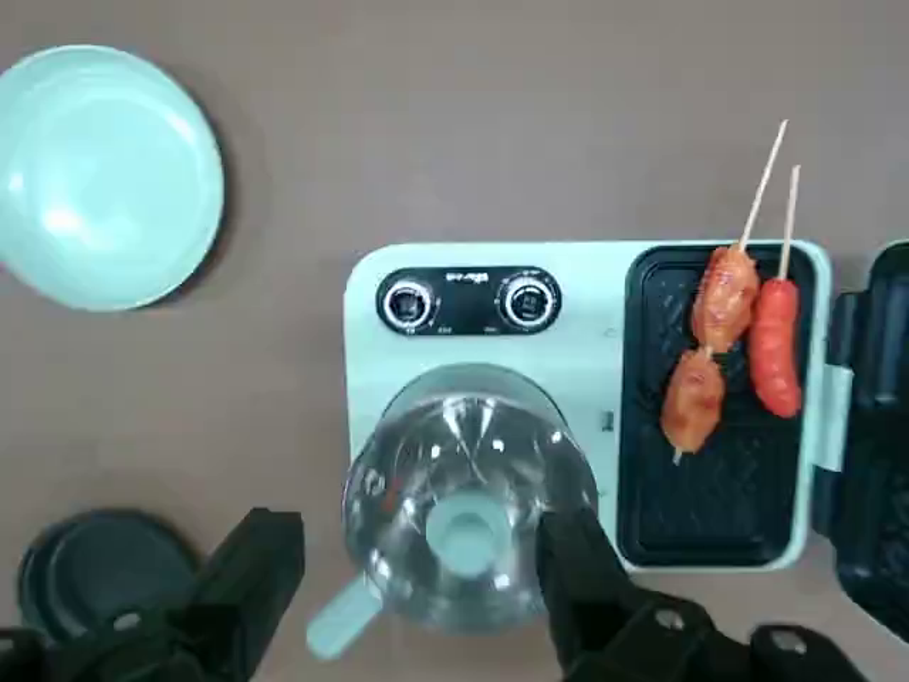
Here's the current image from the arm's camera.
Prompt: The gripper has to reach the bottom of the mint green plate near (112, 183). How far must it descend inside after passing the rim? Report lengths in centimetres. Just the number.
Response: 1.4

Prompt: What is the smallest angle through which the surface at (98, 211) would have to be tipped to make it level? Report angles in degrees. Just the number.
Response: 1

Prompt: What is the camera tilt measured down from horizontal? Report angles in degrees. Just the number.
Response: 81

